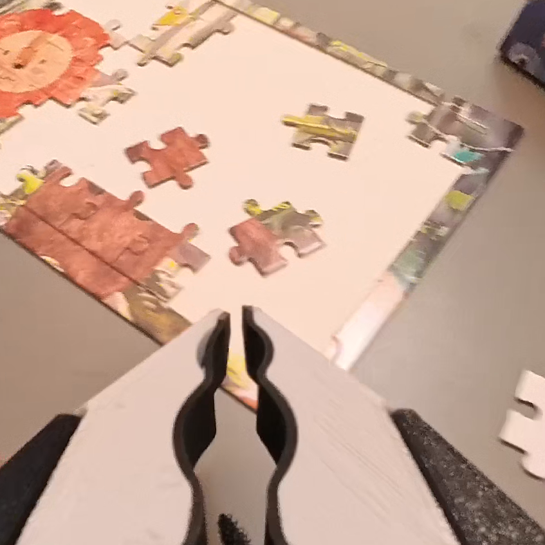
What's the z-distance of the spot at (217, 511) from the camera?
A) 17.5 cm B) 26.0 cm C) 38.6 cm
A) 17.5 cm

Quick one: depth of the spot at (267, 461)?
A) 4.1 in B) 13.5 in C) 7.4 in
C) 7.4 in

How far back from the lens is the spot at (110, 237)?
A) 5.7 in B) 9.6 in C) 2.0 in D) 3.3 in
B) 9.6 in

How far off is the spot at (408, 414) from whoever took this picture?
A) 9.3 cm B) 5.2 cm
A) 9.3 cm

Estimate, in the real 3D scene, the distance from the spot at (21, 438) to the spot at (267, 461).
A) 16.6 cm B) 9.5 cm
B) 9.5 cm

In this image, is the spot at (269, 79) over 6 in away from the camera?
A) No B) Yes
B) Yes

